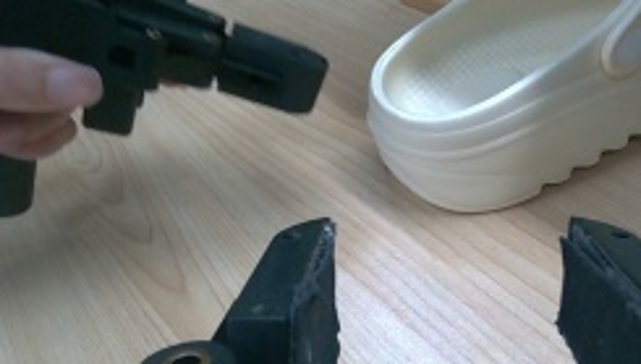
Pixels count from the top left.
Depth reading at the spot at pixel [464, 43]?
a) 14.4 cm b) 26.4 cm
b)
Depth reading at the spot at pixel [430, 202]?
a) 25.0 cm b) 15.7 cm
a)
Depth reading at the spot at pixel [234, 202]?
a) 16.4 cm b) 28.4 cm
b)
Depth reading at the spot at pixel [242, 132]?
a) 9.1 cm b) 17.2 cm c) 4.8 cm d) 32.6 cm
d)
